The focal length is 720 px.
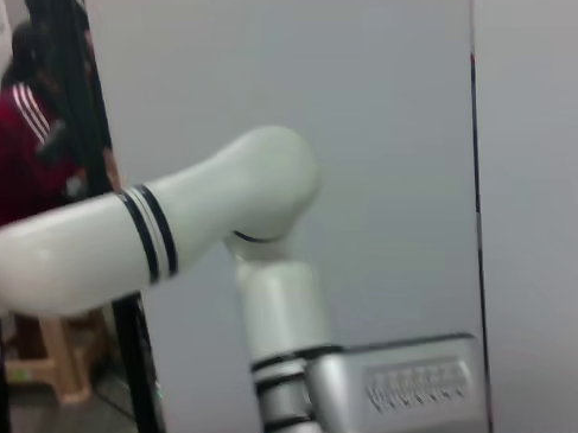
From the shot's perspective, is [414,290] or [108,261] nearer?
[108,261]

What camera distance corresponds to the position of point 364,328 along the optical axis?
82.4 centimetres

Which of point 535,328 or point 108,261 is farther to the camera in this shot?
point 535,328

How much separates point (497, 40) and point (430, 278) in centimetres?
26.5

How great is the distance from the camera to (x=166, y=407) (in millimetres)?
846

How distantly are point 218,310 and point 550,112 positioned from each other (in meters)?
0.416

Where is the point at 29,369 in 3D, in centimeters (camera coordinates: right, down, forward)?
(-85.8, 50.7, 241.1)

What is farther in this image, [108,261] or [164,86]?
[164,86]

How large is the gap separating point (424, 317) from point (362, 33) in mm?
325

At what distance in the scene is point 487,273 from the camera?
80.6 centimetres

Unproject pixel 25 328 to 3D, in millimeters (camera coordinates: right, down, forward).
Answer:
(-913, 387, 2529)

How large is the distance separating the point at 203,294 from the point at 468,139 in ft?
1.098

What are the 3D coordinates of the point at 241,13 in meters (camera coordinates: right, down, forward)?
(-0.047, -0.202, 0.720)

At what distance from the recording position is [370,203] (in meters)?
0.780

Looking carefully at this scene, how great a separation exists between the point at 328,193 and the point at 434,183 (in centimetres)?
11.6

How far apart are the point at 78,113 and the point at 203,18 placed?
43.6 cm

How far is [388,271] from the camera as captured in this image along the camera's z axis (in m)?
0.804

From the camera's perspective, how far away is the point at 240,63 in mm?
733

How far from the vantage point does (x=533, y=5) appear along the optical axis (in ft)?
2.377

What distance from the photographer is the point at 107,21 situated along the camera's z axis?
2.363 ft

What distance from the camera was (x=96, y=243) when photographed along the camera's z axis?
42.9 centimetres
